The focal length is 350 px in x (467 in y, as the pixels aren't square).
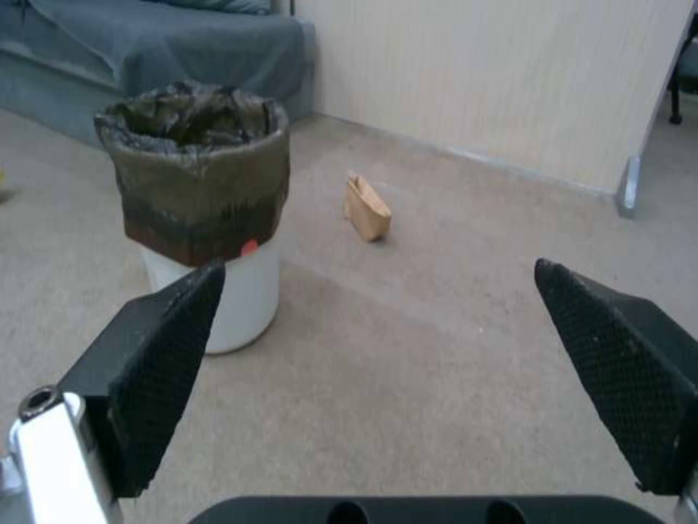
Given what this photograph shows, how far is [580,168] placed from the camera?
1311 millimetres

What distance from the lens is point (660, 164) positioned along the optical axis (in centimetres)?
165.0

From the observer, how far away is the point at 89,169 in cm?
107.1

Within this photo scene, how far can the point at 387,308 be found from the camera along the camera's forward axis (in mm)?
717

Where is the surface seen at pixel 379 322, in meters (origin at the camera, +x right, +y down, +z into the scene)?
(0.058, 0.087, 0.682)

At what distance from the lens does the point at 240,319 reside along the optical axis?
1.846 feet

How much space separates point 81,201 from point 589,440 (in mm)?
1186

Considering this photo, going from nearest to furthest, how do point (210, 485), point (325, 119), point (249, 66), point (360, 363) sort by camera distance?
point (210, 485)
point (360, 363)
point (249, 66)
point (325, 119)

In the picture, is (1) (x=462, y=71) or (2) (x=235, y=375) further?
(1) (x=462, y=71)

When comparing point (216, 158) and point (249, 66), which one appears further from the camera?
point (249, 66)

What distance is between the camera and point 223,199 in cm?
46.5

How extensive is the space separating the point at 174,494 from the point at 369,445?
0.825ft

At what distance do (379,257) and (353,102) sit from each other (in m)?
0.958

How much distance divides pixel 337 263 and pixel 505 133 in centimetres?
94.2

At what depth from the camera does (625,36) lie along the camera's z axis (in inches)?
44.05

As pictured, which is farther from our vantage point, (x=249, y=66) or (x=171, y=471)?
(x=249, y=66)

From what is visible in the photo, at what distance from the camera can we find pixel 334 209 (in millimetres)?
1012

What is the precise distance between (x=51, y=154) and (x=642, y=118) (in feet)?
6.349

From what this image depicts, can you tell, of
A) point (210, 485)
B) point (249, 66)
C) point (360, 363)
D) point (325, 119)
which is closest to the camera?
point (210, 485)

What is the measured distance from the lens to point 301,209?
996mm

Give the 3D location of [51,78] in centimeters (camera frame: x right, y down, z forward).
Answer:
(-103.8, -48.3, 122.1)

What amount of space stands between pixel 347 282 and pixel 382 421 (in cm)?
28.7

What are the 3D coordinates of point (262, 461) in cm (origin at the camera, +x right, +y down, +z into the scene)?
(-11.6, 19.7, 46.6)
